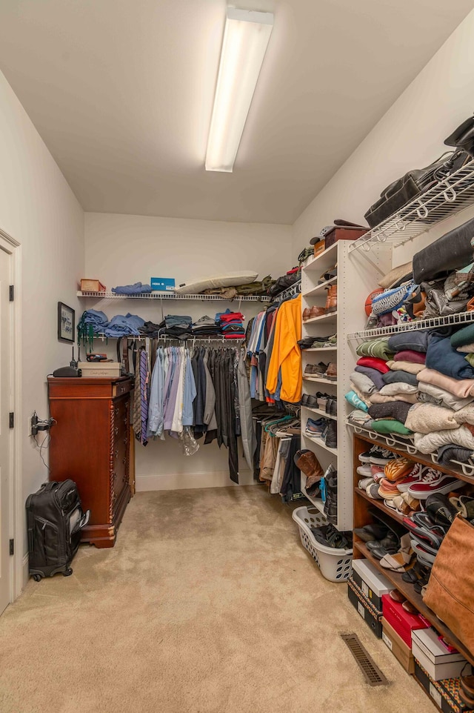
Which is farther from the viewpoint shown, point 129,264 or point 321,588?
point 129,264

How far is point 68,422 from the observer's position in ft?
8.06

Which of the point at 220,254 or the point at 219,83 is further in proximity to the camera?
the point at 220,254

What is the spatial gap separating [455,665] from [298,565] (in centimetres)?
107

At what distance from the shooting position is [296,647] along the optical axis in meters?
1.57

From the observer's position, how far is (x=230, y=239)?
385cm

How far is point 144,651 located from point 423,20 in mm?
3096

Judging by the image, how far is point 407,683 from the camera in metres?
1.36

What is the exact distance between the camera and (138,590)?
2.00m

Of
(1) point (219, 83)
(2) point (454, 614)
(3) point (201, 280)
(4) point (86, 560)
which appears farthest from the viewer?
(3) point (201, 280)

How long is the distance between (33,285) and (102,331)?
44.0 inches

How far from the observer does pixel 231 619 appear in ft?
5.76

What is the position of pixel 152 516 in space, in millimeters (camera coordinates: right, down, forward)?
(-725, 1377, 2986)

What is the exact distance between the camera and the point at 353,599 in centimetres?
181

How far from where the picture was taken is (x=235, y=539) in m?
2.56

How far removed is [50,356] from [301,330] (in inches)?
73.6

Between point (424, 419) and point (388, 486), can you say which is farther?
point (388, 486)

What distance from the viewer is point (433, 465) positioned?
1282mm

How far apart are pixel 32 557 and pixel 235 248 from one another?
3233 millimetres

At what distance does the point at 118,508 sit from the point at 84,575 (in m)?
0.63

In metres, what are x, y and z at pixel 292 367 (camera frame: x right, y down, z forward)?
(0.41, 0.08, 2.52)

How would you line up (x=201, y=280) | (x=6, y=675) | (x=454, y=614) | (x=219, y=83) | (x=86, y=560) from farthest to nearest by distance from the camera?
(x=201, y=280) → (x=86, y=560) → (x=219, y=83) → (x=6, y=675) → (x=454, y=614)

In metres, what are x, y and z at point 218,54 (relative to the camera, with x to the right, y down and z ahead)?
(-0.10, -1.52, 1.74)
